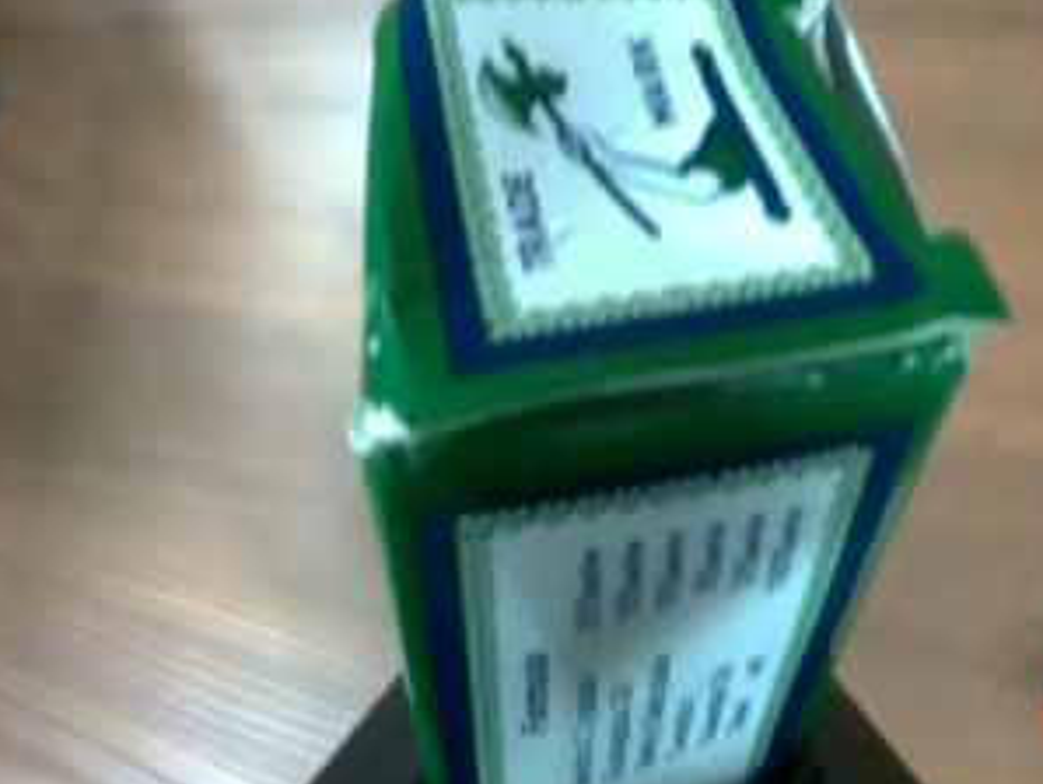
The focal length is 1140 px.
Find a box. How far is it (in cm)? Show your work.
Position in the image: (677, 309)
Edge pixels: (355, 421), (939, 421)
Size in the image = 939 - 355 = 584 px
Actual size: about 2.7 cm
Distance = focal length * actual size / size in the image = 1140 * 2.7 / 584 = 5.3 cm
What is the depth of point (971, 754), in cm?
40.5
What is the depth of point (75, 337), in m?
0.587
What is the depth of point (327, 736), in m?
0.504
